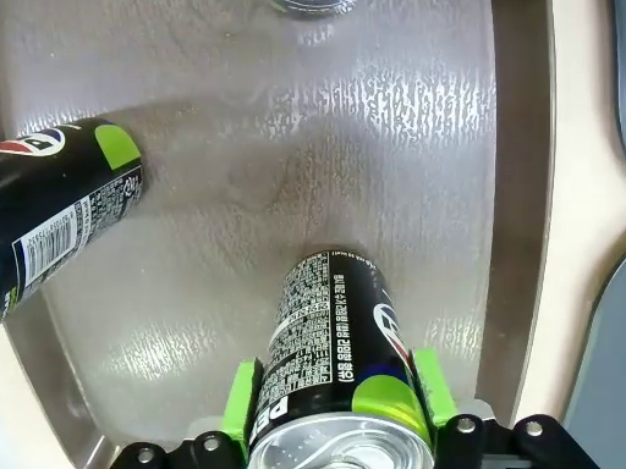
sensor-to-upright can @ <336, 338> distance:
12.1 cm
point <316, 368> z-depth:
10.9 cm
range to point <27, 203>:
11.1 cm
point <541, 326> rearward offset from point <531, 226>:
4.3 cm
point <575, 467> camera distance:
7.3 cm
point <569, 358> z-depth:
24.1 cm
